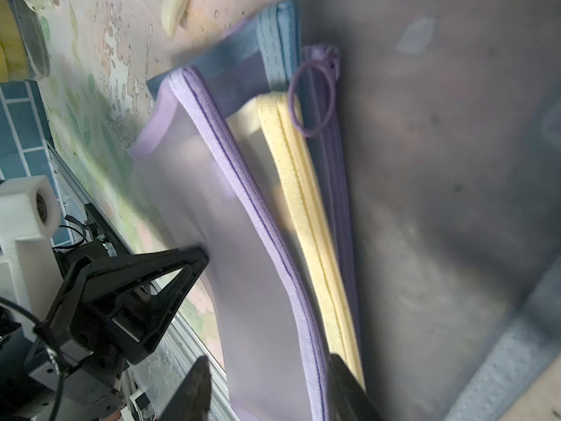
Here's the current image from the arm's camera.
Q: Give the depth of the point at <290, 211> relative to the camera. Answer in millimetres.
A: roughly 106 millimetres
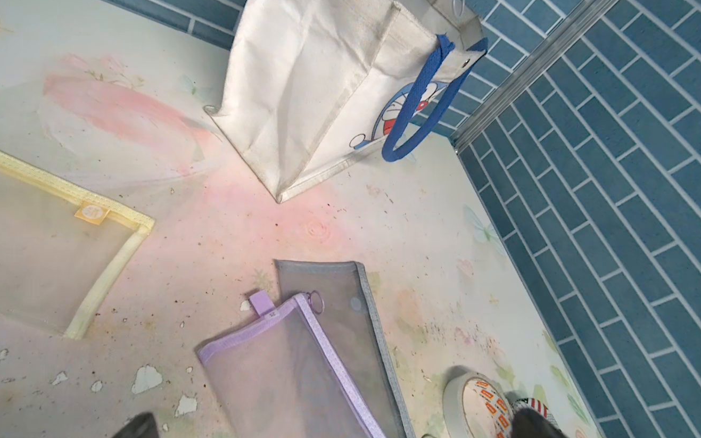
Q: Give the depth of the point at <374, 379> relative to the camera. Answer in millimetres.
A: roughly 385 millimetres
